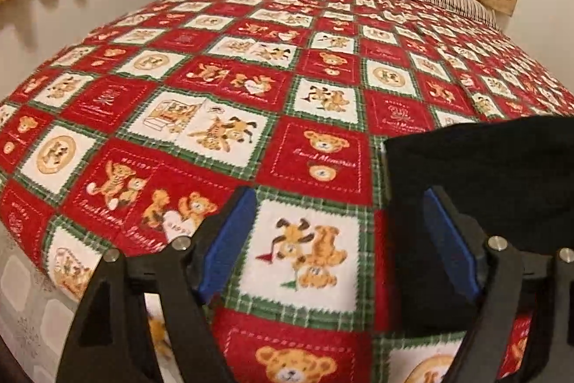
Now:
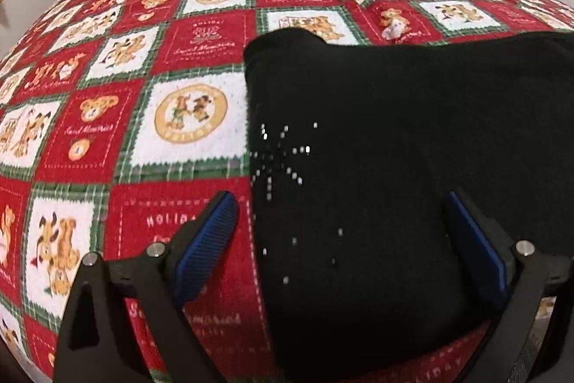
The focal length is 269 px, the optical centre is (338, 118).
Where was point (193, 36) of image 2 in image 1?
[390, 112]
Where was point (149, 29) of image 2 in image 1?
[344, 88]
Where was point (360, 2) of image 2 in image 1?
[486, 115]
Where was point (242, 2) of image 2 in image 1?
[414, 93]
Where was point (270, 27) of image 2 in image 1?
[441, 123]
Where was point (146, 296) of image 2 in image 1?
on the gripper
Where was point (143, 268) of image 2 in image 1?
on the gripper
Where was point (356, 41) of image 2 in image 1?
hidden
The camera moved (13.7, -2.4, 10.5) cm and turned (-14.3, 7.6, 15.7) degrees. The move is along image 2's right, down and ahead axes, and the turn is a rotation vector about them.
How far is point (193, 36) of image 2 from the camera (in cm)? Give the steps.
Same point in image 1: (390, 112)
Lens distortion: too large to triangulate
Depth by eye ≈ 20.7 cm
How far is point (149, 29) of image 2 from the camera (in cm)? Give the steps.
Same point in image 1: (344, 88)
Lens distortion: too large to triangulate
Depth by eye ≈ 21.5 cm
